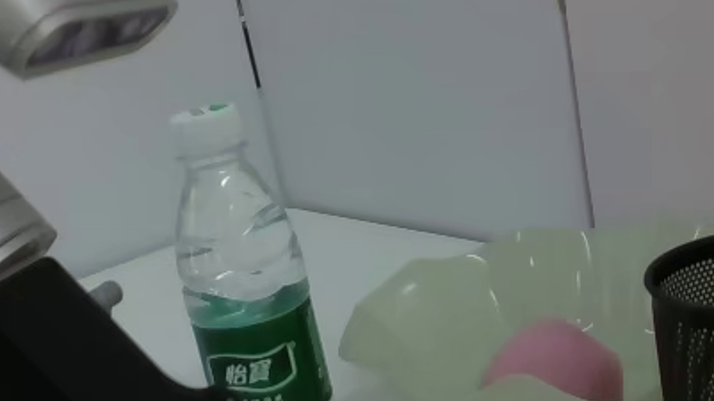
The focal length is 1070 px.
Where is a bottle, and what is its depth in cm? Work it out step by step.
Pixel: (241, 262)
Opposite edges: (185, 304), (305, 277)
Size in the image = sqrt((305 - 185)**2 + (304 - 277)**2) = 123 px
Actual size ~ 5.7 cm
Depth = focal length * actual size / size in the image = 1070 * 5.7 / 123 = 49.6 cm
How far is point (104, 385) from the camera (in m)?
0.330
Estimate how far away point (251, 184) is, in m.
0.491
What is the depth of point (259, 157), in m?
1.029
